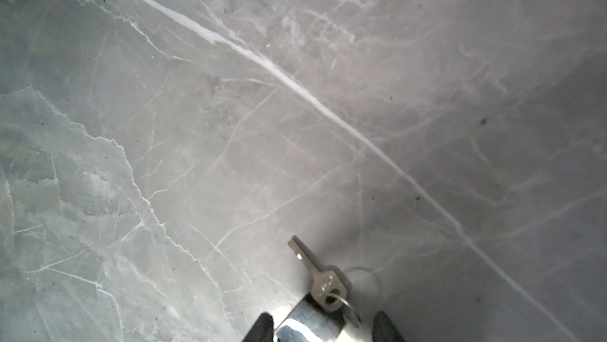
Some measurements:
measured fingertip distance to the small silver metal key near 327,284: 1.6 centimeters
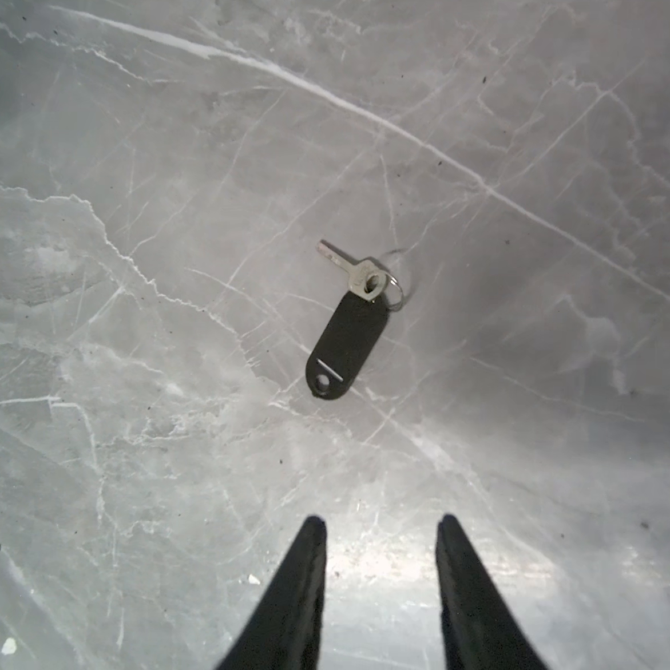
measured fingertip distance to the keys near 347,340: 7.9 centimeters
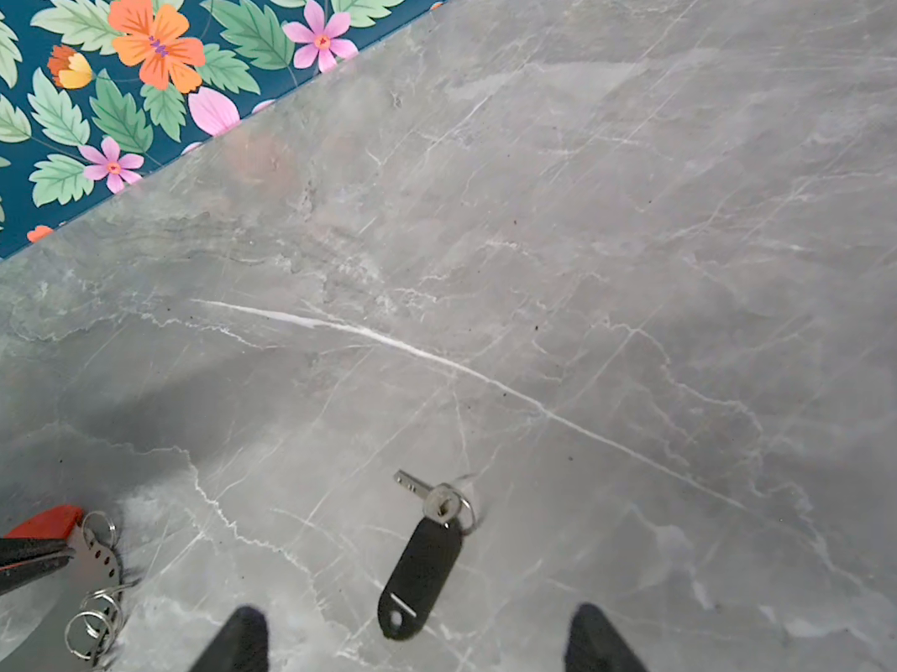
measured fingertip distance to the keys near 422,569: 14.0 centimeters
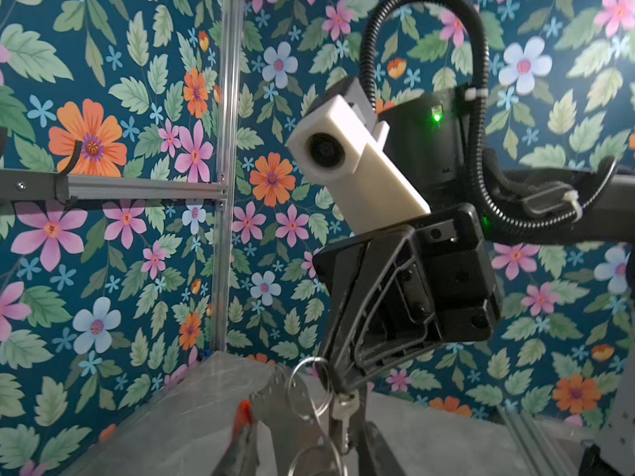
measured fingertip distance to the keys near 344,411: 4.6 centimeters
